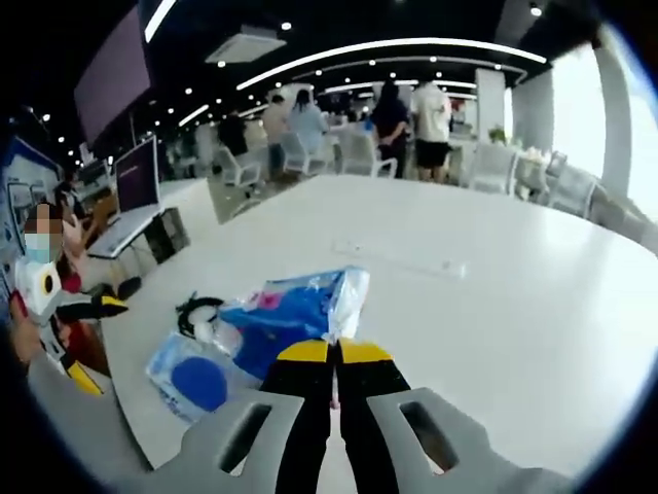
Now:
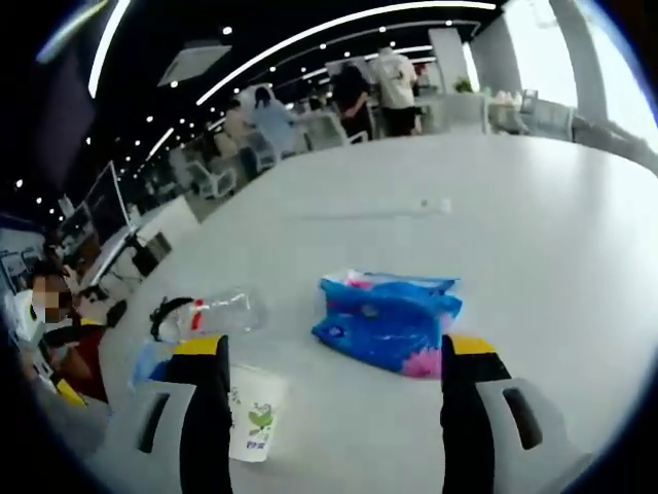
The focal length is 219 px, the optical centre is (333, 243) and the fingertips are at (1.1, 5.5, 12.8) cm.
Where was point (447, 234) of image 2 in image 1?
[456, 298]
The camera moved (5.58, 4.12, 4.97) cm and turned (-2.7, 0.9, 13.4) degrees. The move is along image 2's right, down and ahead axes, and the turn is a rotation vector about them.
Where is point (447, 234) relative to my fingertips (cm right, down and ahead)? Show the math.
In image 1: (456, 298)
Lens distortion: too large to triangulate
Estimated depth ≈ 27.2 cm
Right of the camera ≈ 15.8 cm
Down from the camera ≈ -1.2 cm
Offset = (right, down, depth) - fingertips = (15.8, -1.2, 27.2) - (1.1, 5.5, 12.8) = (14.7, -6.7, 14.4) cm
Between the fingers? no
